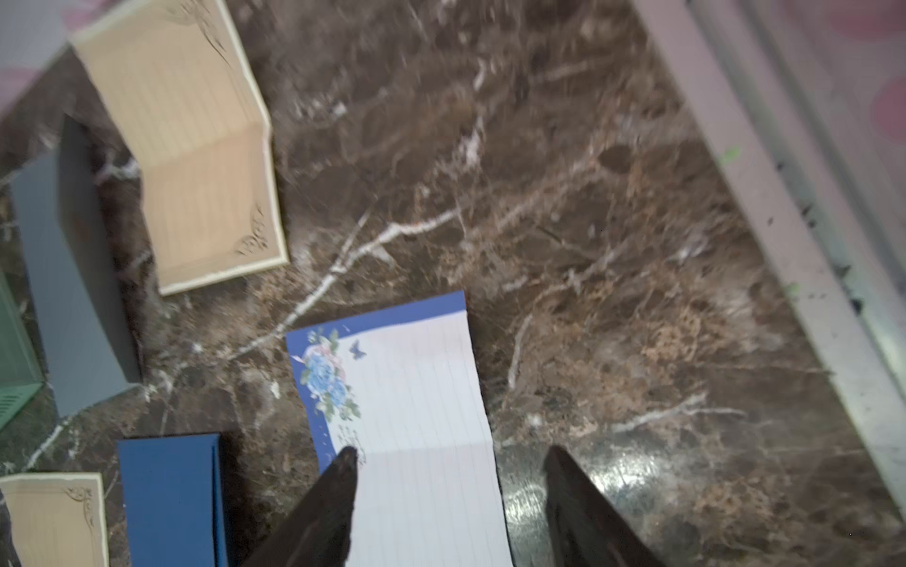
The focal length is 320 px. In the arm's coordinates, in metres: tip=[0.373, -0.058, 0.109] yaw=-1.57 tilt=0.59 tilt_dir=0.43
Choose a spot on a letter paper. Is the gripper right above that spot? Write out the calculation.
Letter paper: pixel (417, 407)
Spot straight below the gripper: (494, 388)
Gap right in the picture ≈ -0.047 m
Gap up in the picture ≈ -0.013 m
Picture right, in the arm's axes = (cos(yaw), sin(yaw)) = (cos(-1.57), sin(-1.57)) = (0.001, -1.000)
Picture up, in the arm's axes = (-sin(yaw), cos(yaw)) = (1.000, 0.001)
Move = gap right × picture right + gap up × picture up = -0.047 × (0.001, -1.000) + (-0.013) × (1.000, 0.001) = (-0.013, 0.047) m
Goal = tip + move = (0.373, -0.058) + (-0.013, 0.047) = (0.360, -0.011) m
Length of the move = √((-0.013)² + 0.047²) = 0.049 m
Lined up (within 0.02 m)? 0.049 ≥ 0.02, so no
